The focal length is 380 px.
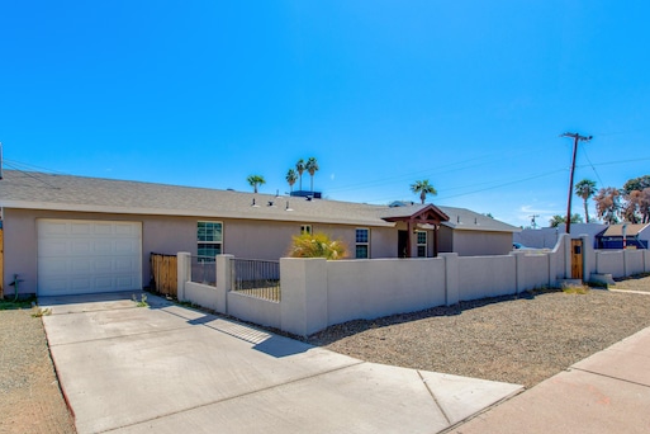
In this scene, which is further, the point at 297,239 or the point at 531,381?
the point at 297,239

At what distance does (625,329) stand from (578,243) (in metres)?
9.54

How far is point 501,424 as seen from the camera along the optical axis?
3.64m

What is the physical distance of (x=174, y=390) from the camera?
13.9ft

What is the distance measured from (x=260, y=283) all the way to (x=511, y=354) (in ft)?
15.2

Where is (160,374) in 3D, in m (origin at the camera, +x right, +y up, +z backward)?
(-2.14, -2.05, -4.72)

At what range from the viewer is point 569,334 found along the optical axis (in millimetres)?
7446

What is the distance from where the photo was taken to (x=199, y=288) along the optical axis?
31.1ft

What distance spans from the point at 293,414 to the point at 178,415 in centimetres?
114

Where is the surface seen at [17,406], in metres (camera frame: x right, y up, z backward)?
(-3.24, -2.00, -3.72)

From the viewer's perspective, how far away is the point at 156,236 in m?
12.5

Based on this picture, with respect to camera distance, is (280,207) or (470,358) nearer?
(470,358)

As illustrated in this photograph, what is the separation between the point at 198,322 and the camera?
770 centimetres

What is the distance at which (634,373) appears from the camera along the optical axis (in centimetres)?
525

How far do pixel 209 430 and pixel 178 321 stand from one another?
4.93 metres

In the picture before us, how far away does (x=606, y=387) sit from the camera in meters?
4.69

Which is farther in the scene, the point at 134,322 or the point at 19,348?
the point at 134,322

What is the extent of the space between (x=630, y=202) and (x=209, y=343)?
242 ft

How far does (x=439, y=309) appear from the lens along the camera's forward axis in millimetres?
9621

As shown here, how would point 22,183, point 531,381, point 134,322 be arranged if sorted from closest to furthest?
point 531,381 < point 134,322 < point 22,183

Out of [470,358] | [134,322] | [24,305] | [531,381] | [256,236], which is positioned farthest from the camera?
[256,236]

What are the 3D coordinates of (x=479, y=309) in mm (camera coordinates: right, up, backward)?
(3874, -2344, -9845)

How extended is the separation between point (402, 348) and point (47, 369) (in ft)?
16.9
